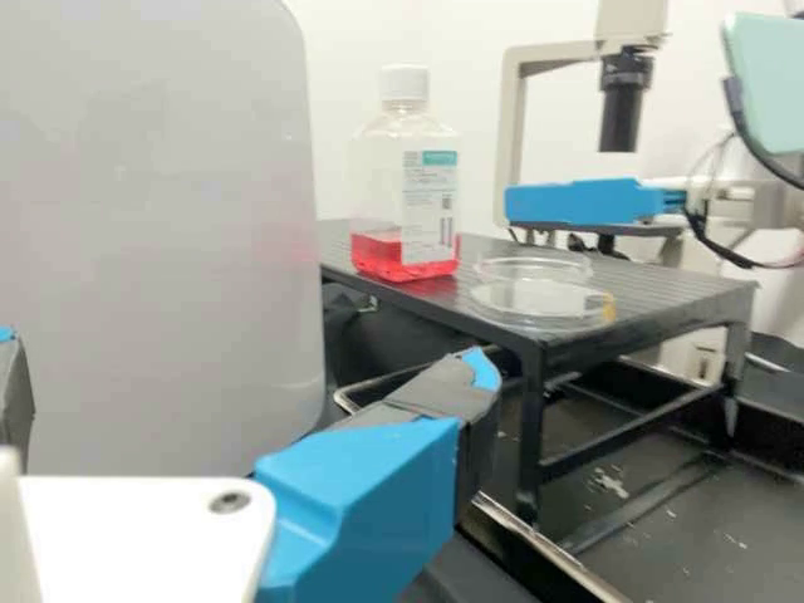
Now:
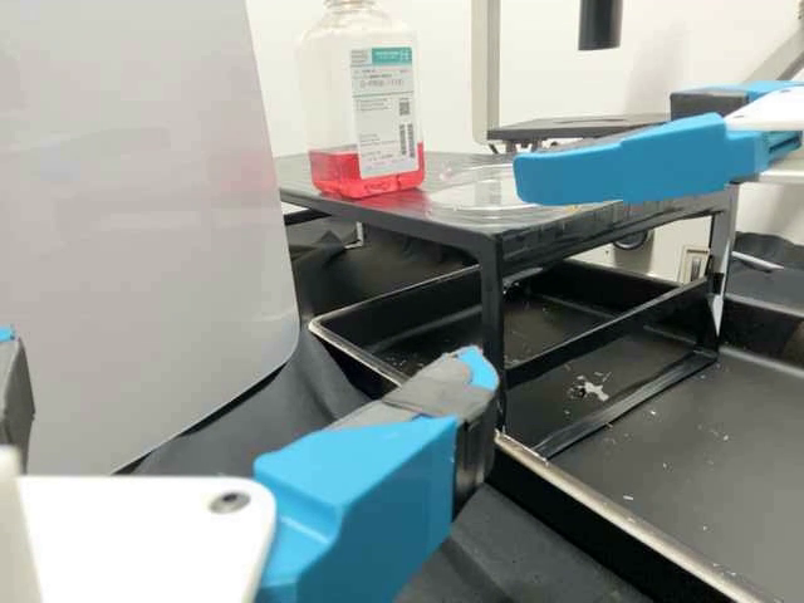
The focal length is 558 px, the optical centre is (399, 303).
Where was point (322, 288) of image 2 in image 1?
[341, 352]
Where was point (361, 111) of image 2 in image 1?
[408, 204]
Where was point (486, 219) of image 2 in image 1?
[527, 321]
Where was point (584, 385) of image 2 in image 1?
[603, 478]
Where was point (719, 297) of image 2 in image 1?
[730, 399]
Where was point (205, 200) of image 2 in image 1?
[254, 274]
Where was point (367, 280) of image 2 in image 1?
[384, 349]
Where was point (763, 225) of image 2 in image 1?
[767, 327]
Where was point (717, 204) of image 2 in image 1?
[735, 314]
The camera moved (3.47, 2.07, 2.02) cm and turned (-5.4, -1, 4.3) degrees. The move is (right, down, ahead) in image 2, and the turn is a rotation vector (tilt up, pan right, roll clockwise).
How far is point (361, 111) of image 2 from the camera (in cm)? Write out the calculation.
Match in image 1: (408, 204)
Lens distortion: small
Without the rotation = (408, 204) rotated by (5.4, 1, -4.3) degrees = (408, 148)
Disparity in x = 408 - 361 = 47 px
Pixels from centre = 408 - 399 = 9 px
Depth = (focal length * move right - pixels from centre * move ahead) / disparity = (558 * 3.47 - 9 * 2.02) / 47 = (1936.26 - 18.18) / 47 = 1918.08 / 47 = 40.8 cm
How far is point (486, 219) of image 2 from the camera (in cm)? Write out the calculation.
Match in image 1: (527, 321)
Lens distortion: small
Without the rotation = (527, 321) rotated by (5.4, 1, -4.3) degrees = (537, 258)
Disparity in x = 537 - 486 = 51 px
Pixels from centre = 537 - 399 = 138 px
Depth = (focal length * move right - pixels from centre * move ahead) / disparity = (558 * 3.47 - 138 * 2.02) / 51 = (1936.26 - 278.76) / 51 = 1657.5 / 51 = 32.5 cm
